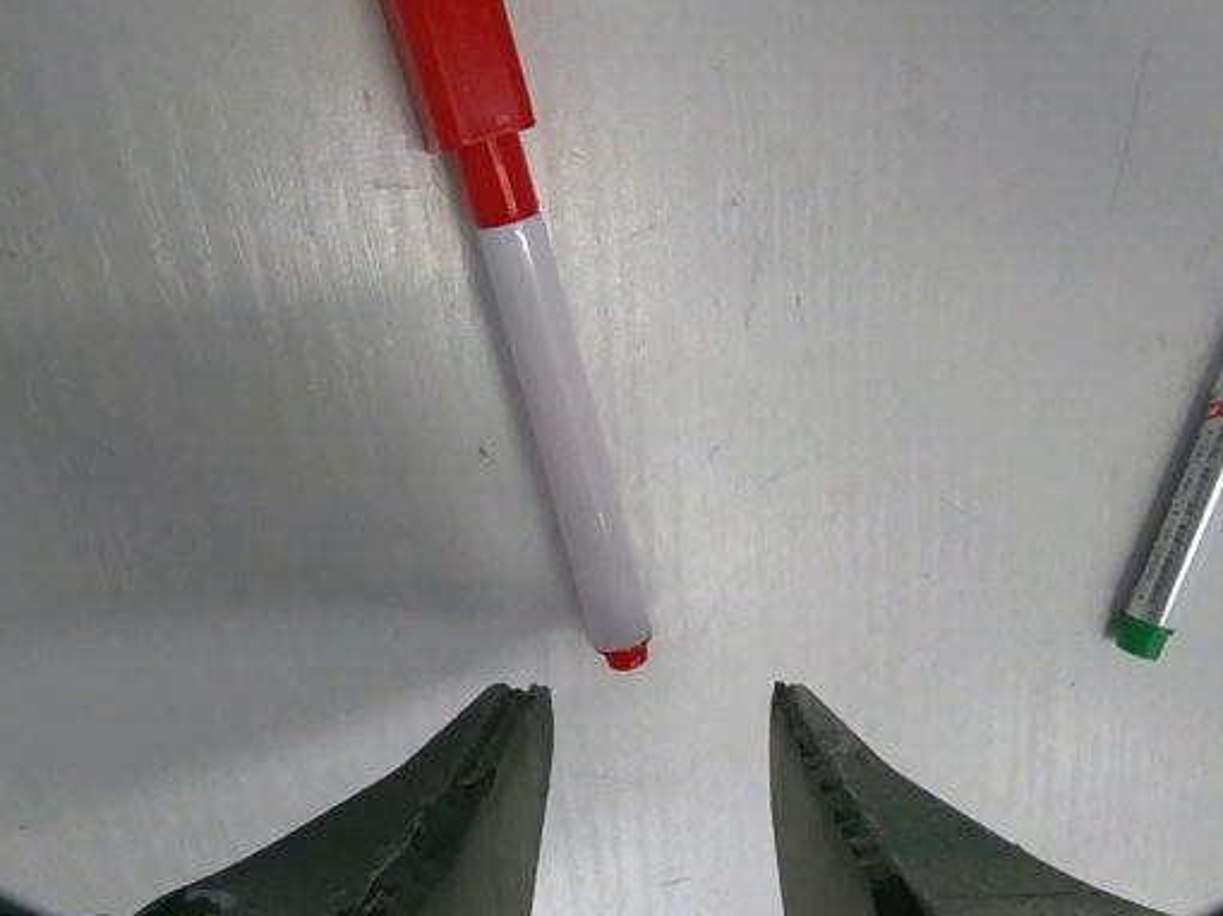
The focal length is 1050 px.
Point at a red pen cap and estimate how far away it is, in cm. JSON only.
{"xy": [471, 53], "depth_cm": 12.2}
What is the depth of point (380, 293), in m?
0.136
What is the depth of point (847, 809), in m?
0.092
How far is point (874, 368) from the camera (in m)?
0.170
